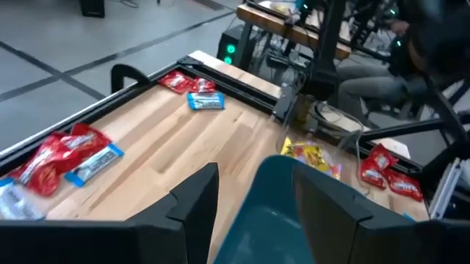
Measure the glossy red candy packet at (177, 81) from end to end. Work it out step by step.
True span ≈ 7.4 cm
Edge pixels: (166, 75), (189, 88)
Span in pixels = sqrt((189 - 166)^2 + (88 - 75)^2) = 26 px
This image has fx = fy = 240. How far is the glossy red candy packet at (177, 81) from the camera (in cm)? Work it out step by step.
Depth = focal length * true span / span in pixels = 240 * 7.4 / 26 = 68.3 cm
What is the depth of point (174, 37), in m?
3.111
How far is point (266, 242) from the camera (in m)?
0.384
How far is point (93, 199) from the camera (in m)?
0.363
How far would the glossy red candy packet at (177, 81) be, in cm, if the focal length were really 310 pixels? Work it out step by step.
Depth = focal length * true span / span in pixels = 310 * 7.4 / 26 = 88.2 cm
